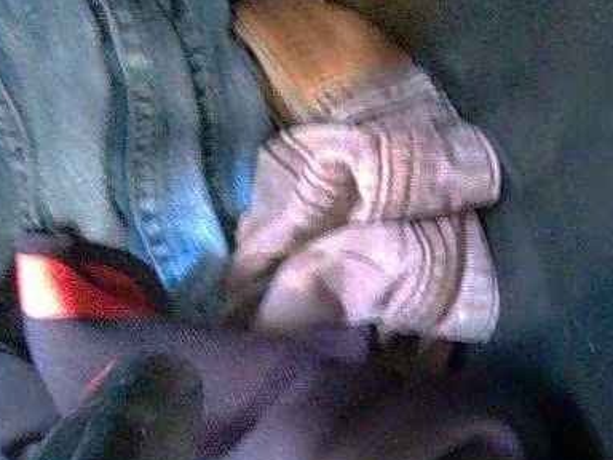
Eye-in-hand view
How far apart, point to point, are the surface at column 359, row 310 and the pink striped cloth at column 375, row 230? 2.4 centimetres
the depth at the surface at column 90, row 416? 7.7 centimetres
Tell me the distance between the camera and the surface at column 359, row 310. 18.7 centimetres
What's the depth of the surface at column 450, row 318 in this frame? 19.6 centimetres
